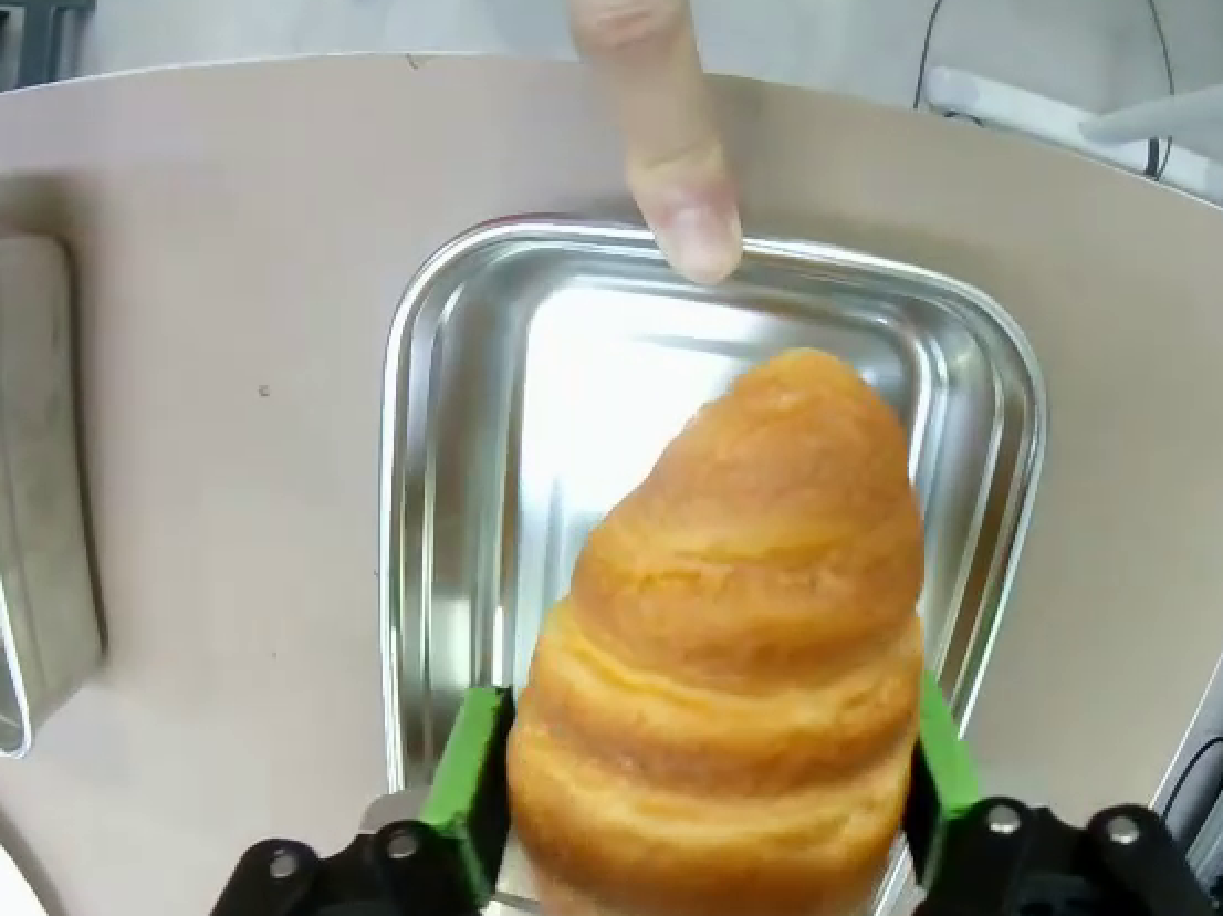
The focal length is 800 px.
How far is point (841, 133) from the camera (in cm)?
17.8
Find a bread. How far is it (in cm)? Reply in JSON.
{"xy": [711, 751], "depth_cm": 9.7}
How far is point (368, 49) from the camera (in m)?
0.949
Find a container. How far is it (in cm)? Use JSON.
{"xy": [27, 642], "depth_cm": 19.3}
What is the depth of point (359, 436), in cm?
21.2
